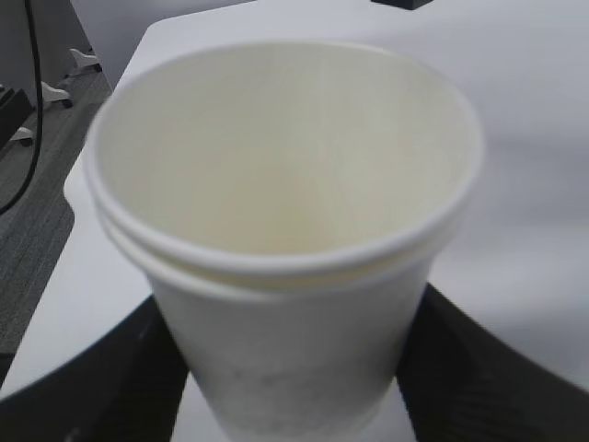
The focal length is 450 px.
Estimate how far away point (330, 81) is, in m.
0.109
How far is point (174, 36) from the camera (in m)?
0.630
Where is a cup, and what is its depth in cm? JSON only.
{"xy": [285, 276], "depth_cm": 6.2}
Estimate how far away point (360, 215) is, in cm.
12.3
